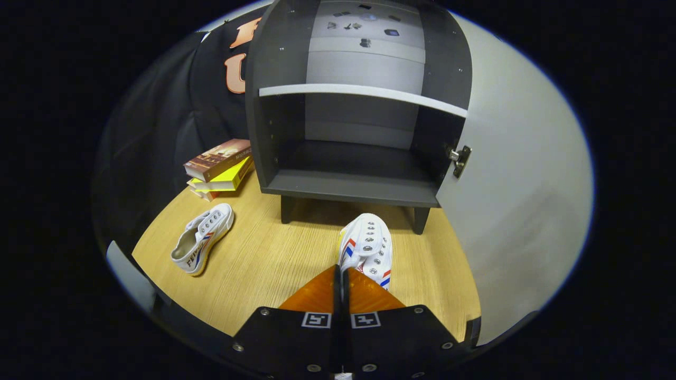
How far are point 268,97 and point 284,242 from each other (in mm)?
313

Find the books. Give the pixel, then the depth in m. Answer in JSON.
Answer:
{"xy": [219, 168], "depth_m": 0.391}

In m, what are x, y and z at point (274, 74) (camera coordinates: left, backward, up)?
(0.117, -0.205, 0.242)

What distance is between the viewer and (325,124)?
1.551 ft

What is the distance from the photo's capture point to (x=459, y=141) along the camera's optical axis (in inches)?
8.49

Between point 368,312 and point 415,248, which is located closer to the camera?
point 368,312

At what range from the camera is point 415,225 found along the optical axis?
369 mm

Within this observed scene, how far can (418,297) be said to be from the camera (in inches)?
9.41

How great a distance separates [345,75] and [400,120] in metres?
0.221

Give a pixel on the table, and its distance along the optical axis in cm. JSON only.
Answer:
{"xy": [264, 263], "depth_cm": 28.1}

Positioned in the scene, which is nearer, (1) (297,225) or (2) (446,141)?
(2) (446,141)

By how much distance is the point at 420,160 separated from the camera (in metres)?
0.417

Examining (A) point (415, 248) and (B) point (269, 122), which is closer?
(B) point (269, 122)

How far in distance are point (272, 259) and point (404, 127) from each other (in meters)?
0.521

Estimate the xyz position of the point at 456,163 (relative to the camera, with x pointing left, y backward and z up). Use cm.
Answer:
(-17.9, -22.6, 6.1)

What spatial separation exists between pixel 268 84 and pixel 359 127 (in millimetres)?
323

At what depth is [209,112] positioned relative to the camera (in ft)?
1.871

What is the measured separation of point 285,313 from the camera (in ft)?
0.213

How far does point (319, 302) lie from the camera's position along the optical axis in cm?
8.6
